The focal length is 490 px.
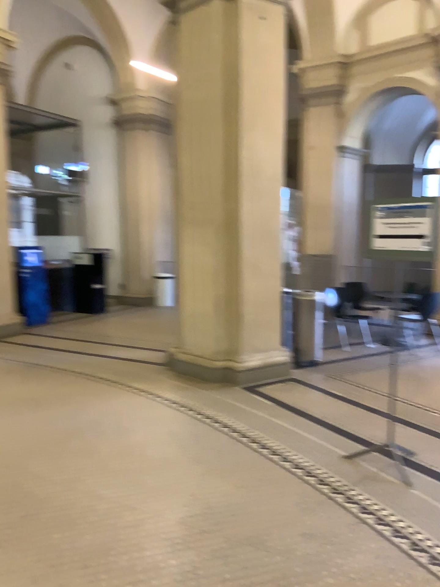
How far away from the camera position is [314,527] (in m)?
2.65

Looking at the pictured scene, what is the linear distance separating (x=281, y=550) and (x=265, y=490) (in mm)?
560

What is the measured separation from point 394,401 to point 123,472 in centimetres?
264

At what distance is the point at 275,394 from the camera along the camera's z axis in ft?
15.9

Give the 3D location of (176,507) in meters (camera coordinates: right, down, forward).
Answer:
(-0.25, 1.27, 2.84)

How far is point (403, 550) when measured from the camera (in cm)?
245

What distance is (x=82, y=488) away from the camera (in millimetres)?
3041

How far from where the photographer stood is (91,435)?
3.84m

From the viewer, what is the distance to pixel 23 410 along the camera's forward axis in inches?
172

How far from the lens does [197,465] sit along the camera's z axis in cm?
334

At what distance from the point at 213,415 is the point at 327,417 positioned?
99cm

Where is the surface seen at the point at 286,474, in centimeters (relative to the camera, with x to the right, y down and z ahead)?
(44, 123, 322)

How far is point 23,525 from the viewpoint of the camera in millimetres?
2670

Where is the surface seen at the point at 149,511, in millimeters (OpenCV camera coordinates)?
(-399, 1276, 2795)

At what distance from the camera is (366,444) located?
145 inches
